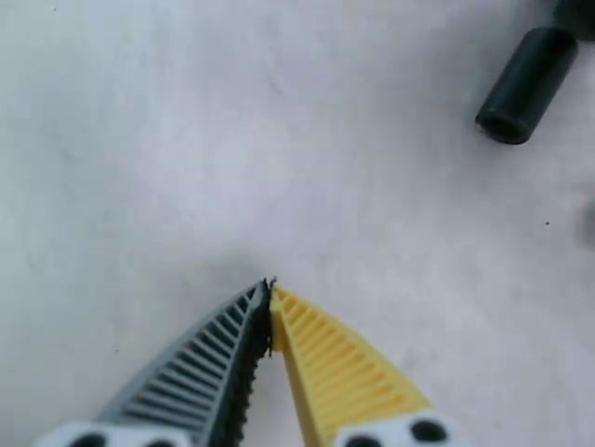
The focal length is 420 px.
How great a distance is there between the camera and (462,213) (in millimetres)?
140

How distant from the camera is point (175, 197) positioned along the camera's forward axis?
0.495 feet

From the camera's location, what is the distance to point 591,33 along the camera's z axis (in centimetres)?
13.4

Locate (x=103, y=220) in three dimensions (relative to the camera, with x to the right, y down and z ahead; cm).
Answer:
(-7.1, -0.2, 15.2)

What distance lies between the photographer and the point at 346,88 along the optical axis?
15.1 centimetres

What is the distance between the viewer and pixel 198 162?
0.152 m

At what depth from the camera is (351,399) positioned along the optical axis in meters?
0.083

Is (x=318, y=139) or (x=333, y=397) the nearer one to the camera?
(x=333, y=397)

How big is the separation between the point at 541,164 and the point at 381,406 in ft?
0.338

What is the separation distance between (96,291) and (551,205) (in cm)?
15.6

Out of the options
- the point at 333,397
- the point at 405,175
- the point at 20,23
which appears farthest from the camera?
the point at 20,23

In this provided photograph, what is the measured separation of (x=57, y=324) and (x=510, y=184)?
0.162m

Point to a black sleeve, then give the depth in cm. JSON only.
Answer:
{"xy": [529, 84], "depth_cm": 13.0}

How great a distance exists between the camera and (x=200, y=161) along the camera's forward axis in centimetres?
15.2

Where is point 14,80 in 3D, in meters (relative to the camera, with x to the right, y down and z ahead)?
(-0.113, -0.057, 0.166)

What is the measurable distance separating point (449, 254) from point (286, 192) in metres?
0.058

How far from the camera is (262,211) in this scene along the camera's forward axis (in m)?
0.147
